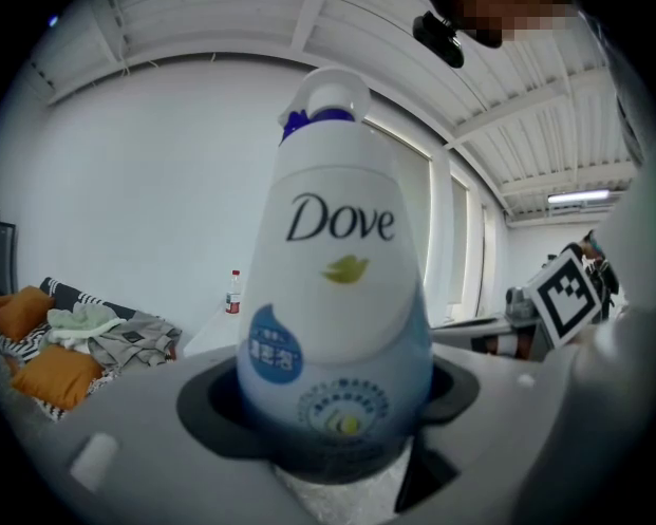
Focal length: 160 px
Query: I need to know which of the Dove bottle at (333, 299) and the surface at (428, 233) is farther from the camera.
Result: The surface at (428, 233).
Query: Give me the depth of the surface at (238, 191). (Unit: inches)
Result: 31.7 in.
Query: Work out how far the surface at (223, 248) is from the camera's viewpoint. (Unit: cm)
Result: 78.5 cm.
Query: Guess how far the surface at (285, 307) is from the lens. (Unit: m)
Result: 0.058 m.
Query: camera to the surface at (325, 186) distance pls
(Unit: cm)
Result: 6.5 cm.
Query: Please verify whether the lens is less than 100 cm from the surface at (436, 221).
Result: No.
